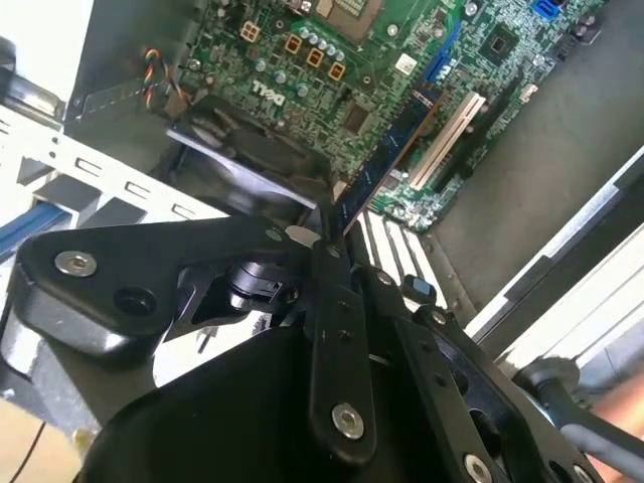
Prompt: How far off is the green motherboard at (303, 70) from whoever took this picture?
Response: 30.1 cm

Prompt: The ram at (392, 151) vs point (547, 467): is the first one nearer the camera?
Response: no

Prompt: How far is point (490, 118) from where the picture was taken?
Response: 31.8 cm

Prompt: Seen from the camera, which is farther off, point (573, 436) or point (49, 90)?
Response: point (573, 436)

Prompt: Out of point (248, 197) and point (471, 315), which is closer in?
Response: point (248, 197)

